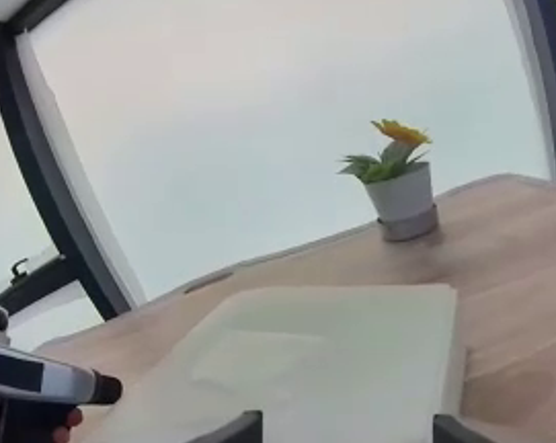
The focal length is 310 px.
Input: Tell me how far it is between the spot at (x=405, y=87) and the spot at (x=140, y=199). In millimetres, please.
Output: About 920 millimetres.
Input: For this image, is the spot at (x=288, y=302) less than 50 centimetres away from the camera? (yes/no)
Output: Yes.
